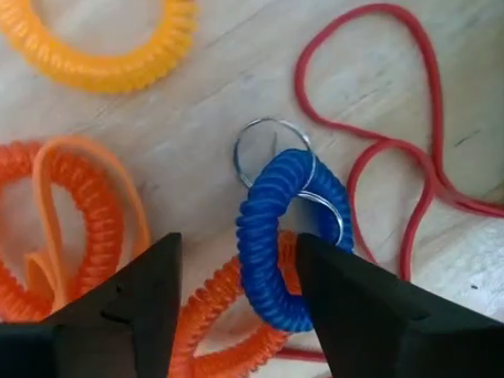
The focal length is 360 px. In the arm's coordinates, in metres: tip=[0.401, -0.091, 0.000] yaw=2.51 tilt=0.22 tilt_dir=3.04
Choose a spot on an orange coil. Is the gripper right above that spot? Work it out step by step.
Orange coil: pixel (219, 307)
Spot straight below the gripper: (241, 245)
Error right in the image ≈ -0.008 m
Error up in the image ≈ -0.018 m
Image right, in the arm's axes = (cos(yaw), sin(yaw)) = (cos(2.51), sin(2.51)) = (-0.807, 0.590)
Image up, in the arm's axes = (-sin(yaw), cos(yaw)) = (-0.590, -0.807)
Move = error right · image right + error up · image up = -0.008 · (-0.807, 0.590) + (-0.018) · (-0.590, -0.807) = (0.017, 0.010) m
New position = tip + move = (0.401, -0.091) + (0.017, 0.010) = (0.418, -0.081) m
Distance to move = √(0.017² + 0.010²) = 0.01972 m
Lined up (within 0.02 m)? 0.01972 < 0.02, so yes
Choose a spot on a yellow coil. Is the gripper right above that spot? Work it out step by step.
Yellow coil: pixel (100, 46)
Spot straight below the gripper: (241, 245)
Error right in the image ≈ -0.038 m
Error up in the image ≈ 0.057 m
Image right, in the arm's axes = (cos(yaw), sin(yaw)) = (cos(2.51), sin(2.51)) = (-0.807, 0.590)
Image up, in the arm's axes = (-sin(yaw), cos(yaw)) = (-0.590, -0.807)
Move = error right · image right + error up · image up = -0.038 · (-0.807, 0.590) + 0.057 · (-0.590, -0.807) = (-0.003, -0.068) m
New position = tip + move = (0.401, -0.091) + (-0.003, -0.068) = (0.398, -0.159) m
Distance to move = √((-0.003)² + (-0.068)²) = 0.068 m
Lined up (within 0.02 m)? 0.068 ≥ 0.02, so no
